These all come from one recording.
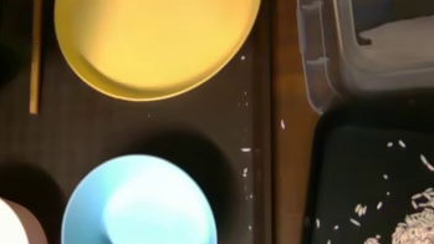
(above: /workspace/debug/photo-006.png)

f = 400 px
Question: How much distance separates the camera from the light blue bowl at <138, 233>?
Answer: I'd estimate 12.8 inches.

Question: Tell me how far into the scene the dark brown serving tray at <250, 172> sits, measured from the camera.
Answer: I'd estimate 12.7 inches.

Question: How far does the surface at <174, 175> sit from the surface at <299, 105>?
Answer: It comes to 4.3 inches.

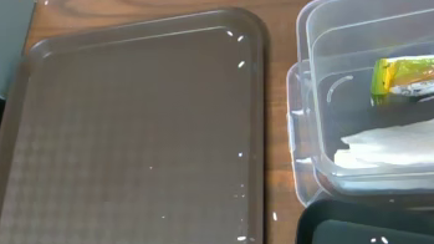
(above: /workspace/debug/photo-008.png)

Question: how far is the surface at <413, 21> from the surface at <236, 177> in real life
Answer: Around 7.1 inches, point to point.

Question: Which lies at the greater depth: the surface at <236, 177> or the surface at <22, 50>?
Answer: Probably the surface at <22, 50>.

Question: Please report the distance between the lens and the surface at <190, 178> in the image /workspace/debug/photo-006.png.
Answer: The depth is 11.8 inches.

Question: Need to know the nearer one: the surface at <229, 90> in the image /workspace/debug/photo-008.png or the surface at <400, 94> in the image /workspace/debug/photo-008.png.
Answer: Should be the surface at <400, 94> in the image /workspace/debug/photo-008.png.

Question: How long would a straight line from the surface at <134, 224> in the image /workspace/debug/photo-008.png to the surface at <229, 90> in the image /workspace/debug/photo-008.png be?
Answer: About 6.3 inches, straight-line.

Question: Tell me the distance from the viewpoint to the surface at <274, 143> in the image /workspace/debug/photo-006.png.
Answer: Looks like 12.8 inches.

